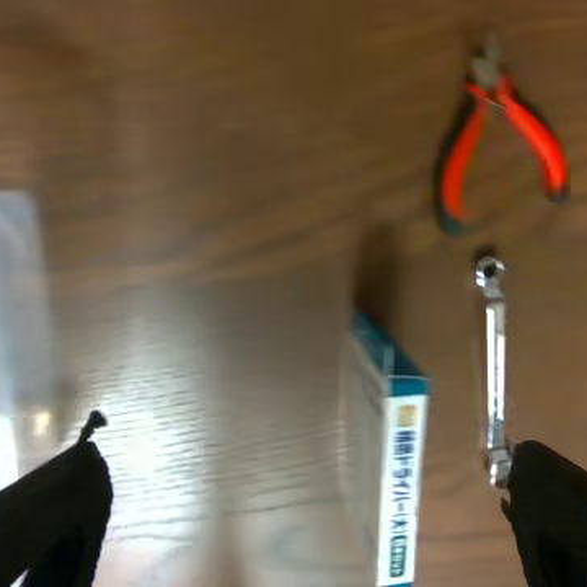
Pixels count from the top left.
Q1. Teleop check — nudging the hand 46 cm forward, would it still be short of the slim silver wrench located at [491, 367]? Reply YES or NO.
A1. NO.

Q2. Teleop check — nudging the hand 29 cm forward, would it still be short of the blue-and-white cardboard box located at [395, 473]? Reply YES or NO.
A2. NO.

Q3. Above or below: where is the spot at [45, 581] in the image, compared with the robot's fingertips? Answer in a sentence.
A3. The spot at [45, 581] appears below the robot's fingertips in the image.

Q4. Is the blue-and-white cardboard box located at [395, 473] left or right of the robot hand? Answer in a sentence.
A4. Measured against the claw, the blue-and-white cardboard box located at [395, 473] lies right.

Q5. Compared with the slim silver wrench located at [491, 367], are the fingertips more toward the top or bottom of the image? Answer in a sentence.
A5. The fingertips are nearer the bottom of the image than the slim silver wrench located at [491, 367].

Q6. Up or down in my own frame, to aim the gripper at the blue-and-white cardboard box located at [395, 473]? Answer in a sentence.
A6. To aim directly at the blue-and-white cardboard box located at [395, 473], the end effector must shift, in its own frame, down.

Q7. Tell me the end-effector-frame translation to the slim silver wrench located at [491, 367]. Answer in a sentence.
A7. Using the gripper's own axes, the move from the fingertips to the slim silver wrench located at [491, 367] is 11.9 cm right, 11.5 cm down and 21.9 cm forward.

